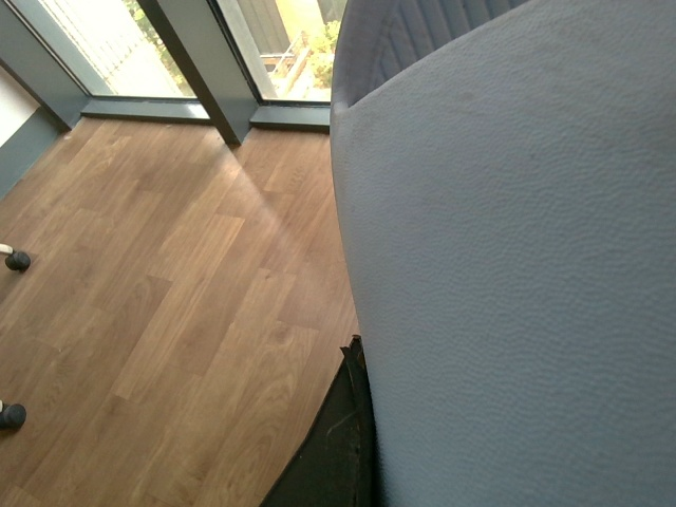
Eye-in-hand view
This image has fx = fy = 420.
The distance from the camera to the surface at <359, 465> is 0.063 m.
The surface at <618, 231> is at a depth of 0.060 m.
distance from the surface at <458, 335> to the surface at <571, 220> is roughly 0.024 m
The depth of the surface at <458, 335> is 0.065 m.
